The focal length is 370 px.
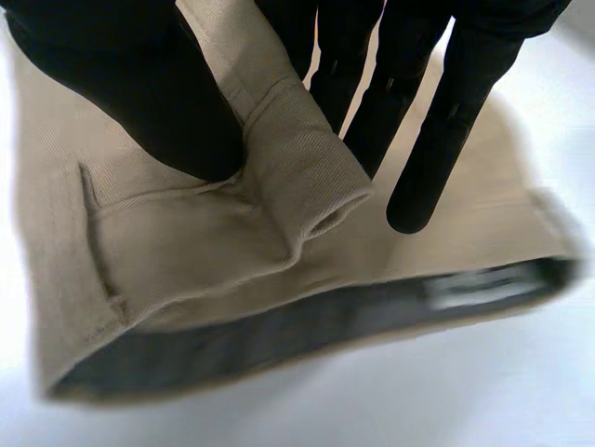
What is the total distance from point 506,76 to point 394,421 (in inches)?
14.95

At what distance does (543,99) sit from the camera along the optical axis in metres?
0.398

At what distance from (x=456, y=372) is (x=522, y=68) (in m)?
0.389

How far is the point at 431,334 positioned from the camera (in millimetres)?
220

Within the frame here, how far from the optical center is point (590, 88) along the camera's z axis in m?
0.468

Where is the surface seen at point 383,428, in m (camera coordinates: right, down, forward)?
(0.048, 0.113, 0.197)

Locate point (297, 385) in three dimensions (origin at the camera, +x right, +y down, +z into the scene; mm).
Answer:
(2, 90, 200)

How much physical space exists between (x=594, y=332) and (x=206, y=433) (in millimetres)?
248

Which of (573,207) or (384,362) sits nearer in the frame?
(384,362)

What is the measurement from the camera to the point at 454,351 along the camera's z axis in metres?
0.218

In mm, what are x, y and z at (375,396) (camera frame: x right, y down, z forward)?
(45, 98, 203)

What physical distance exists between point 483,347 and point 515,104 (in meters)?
0.268

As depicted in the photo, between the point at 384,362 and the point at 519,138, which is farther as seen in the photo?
the point at 519,138

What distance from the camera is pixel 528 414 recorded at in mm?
209

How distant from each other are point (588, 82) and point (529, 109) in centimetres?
19.1

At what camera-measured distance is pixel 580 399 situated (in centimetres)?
21.7

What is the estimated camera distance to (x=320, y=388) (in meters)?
0.201

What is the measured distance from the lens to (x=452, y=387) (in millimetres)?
210

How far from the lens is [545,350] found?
227 millimetres

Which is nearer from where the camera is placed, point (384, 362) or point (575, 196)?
point (384, 362)

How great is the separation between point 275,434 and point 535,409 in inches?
5.96
